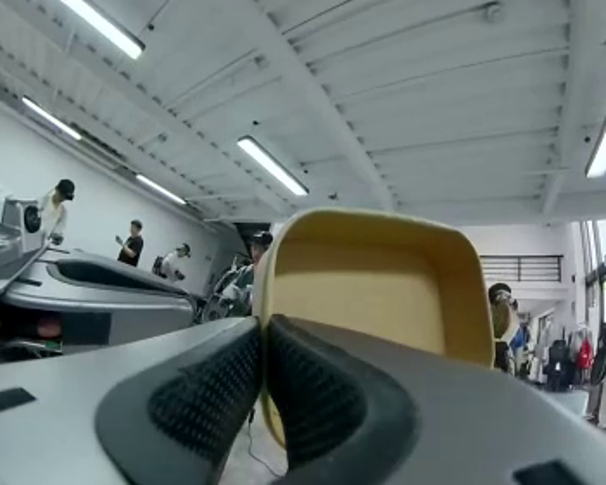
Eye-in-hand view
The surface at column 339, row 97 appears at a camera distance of two hundred thirty-two centimetres.
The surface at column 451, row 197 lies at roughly three hundred sixty-one centimetres from the camera.
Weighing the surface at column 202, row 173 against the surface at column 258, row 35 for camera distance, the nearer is the surface at column 258, row 35.
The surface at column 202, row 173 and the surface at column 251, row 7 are three hundred forty-seven centimetres apart.
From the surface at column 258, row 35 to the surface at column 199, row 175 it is three hundred forty-nine centimetres.
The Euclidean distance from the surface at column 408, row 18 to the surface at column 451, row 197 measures two hundred seventy-six centimetres.
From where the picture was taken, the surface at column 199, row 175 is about four hundred sixty-five centimetres away.
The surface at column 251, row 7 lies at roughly one hundred forty-three centimetres from the camera.
